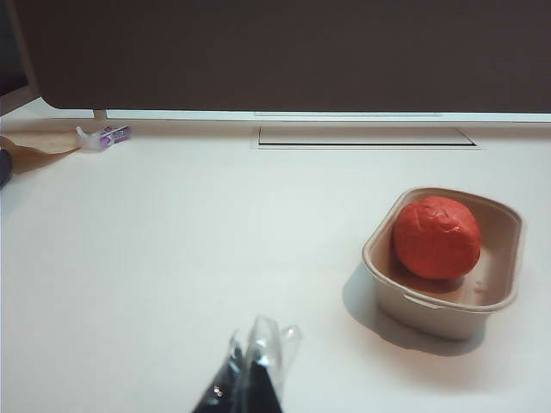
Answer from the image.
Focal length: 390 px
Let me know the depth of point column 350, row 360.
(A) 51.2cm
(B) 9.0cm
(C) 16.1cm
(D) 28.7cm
D
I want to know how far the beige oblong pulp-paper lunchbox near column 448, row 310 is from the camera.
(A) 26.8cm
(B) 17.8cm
A
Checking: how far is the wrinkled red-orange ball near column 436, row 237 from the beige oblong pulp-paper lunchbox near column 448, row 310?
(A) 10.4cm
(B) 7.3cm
B
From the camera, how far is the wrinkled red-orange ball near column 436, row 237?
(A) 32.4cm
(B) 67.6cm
A
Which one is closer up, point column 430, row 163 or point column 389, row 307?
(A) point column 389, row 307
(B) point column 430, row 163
A
